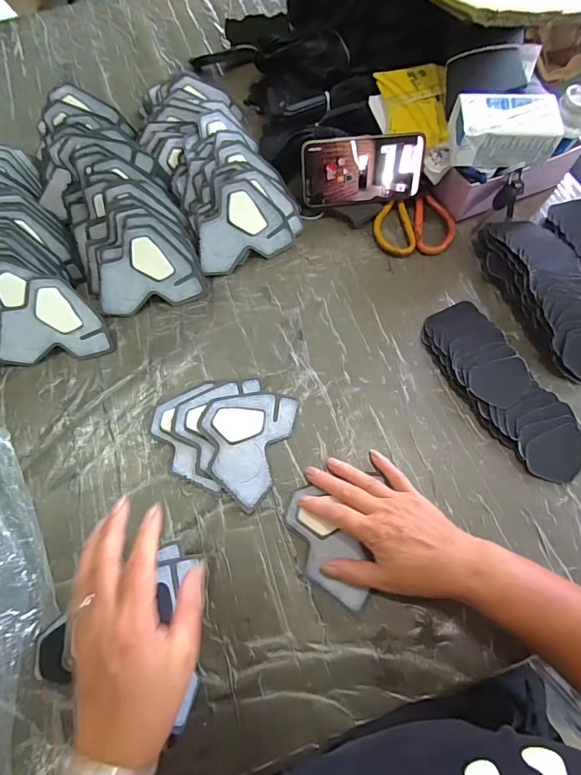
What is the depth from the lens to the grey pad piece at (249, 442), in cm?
42.6
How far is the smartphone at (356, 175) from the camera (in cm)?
51.1
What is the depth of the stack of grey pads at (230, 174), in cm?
54.7
